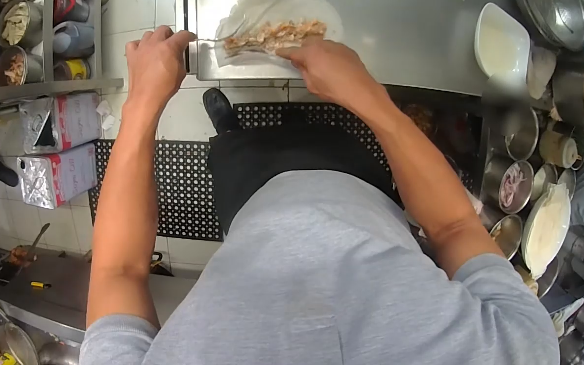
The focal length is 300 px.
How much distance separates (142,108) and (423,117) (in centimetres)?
103.4

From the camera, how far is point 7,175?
1193mm

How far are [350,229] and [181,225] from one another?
497mm

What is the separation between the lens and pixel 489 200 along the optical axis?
62.6 cm

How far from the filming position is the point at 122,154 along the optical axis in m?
0.326

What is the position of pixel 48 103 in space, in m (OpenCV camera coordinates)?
(-0.933, -0.312, 0.856)

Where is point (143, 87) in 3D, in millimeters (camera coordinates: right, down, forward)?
(-184, -122, 335)

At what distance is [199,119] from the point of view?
1233mm

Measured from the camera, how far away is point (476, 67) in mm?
479

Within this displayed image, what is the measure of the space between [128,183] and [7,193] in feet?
6.010

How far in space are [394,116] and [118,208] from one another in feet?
1.143

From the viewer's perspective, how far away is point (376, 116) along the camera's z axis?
1.129 feet

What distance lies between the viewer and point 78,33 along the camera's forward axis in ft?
2.584

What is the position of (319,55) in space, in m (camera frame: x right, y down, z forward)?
(0.038, -0.154, 0.347)

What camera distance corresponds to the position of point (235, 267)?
0.931 feet

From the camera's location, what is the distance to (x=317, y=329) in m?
0.198

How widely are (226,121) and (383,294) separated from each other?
1.129 metres
